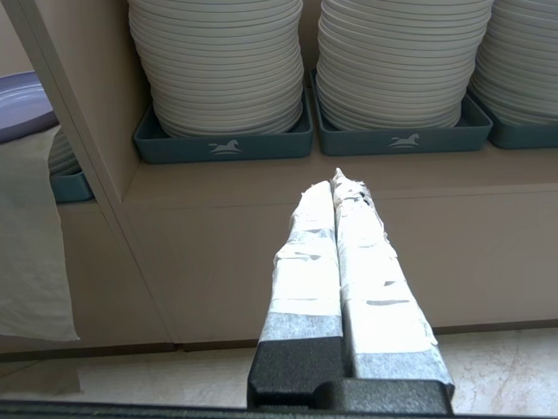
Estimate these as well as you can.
Distance to point [168, 291] exceeds distance to point [389, 124] by how much? (in mm)
=> 92
How far off is point [42, 130] from whoever took this picture? (in mm)
=> 483
How far does point [422, 42] lie from the point of view of this shot? (in mm)
=> 451
What is the distance between the camera and point [357, 142]? (in mm)
=> 534
I want to know how far point [397, 184] is from the camera. (in mm)
=> 498
